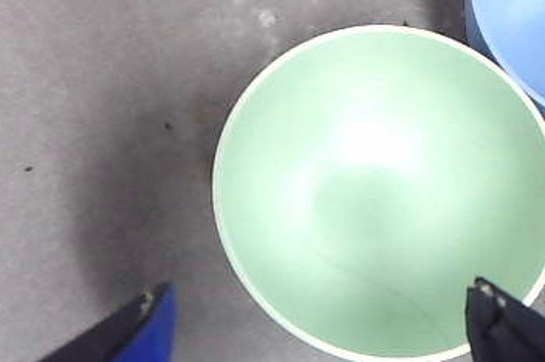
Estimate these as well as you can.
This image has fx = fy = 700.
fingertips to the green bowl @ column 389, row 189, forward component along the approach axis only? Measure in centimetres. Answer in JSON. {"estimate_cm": 22.5}
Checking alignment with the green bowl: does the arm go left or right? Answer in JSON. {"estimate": "right"}
